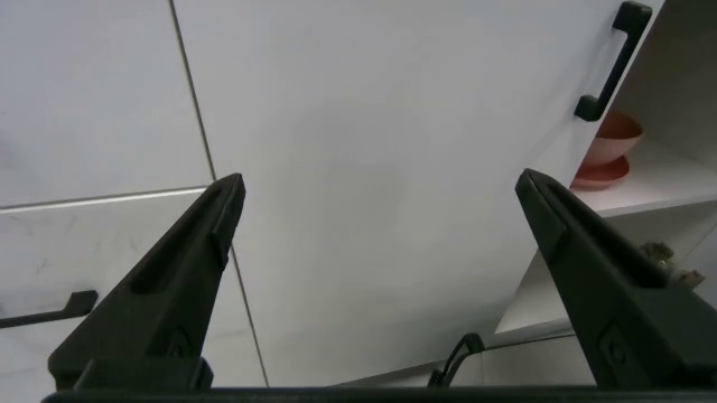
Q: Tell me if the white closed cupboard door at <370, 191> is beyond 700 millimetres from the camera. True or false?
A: false
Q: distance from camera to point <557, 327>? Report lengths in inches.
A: 31.8
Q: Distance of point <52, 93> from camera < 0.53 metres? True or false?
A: true
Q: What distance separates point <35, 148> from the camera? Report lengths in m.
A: 0.261
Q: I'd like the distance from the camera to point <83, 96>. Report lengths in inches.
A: 9.7
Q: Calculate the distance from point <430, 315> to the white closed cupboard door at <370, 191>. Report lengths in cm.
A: 25.8
